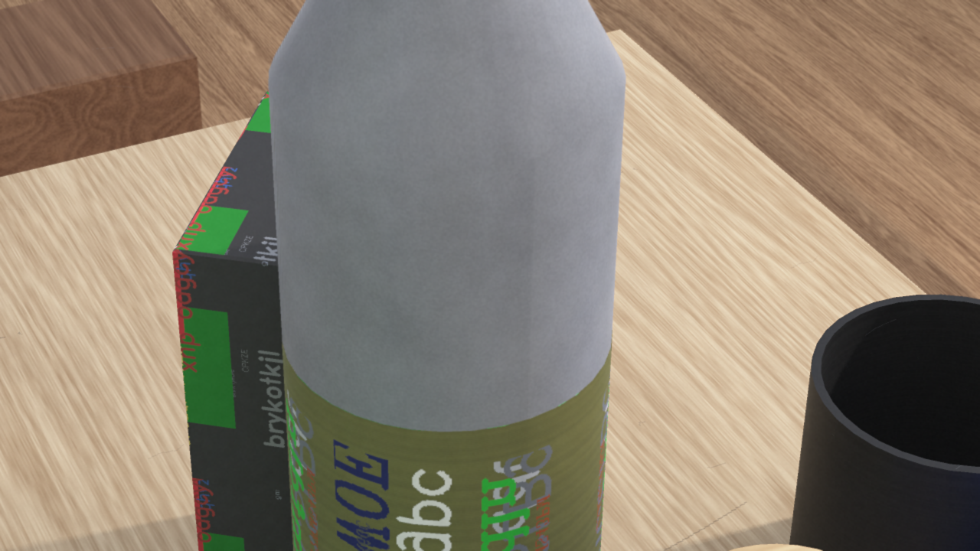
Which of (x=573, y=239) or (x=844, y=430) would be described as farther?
(x=844, y=430)

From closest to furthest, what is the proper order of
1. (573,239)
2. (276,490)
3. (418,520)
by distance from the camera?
1. (573,239)
2. (418,520)
3. (276,490)

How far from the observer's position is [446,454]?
0.54m

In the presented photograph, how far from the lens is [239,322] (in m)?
0.60

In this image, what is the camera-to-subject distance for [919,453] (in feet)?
2.43

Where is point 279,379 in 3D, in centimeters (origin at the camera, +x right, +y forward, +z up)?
(-5.9, 60.5, -2.9)

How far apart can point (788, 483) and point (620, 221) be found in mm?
175

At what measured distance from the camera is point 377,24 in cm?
49.3

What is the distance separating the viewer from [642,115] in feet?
3.19

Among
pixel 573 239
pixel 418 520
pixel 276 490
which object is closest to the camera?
pixel 573 239

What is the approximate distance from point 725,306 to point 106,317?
243 millimetres

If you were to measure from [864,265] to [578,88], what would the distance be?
39.4cm

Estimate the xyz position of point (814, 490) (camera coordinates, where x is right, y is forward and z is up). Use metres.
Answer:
(0.102, 0.678, -0.068)

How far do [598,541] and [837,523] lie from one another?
10.4 centimetres

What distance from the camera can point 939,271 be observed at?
8.081 feet

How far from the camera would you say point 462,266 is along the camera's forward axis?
509mm

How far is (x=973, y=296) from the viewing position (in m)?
2.42

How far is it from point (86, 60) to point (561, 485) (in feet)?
5.36

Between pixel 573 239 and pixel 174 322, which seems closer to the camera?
pixel 573 239

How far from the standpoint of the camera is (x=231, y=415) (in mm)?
616

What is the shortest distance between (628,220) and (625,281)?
0.146ft

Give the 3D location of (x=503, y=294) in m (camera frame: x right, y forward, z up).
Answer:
(0.003, 0.516, -0.004)

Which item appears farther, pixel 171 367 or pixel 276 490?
pixel 171 367
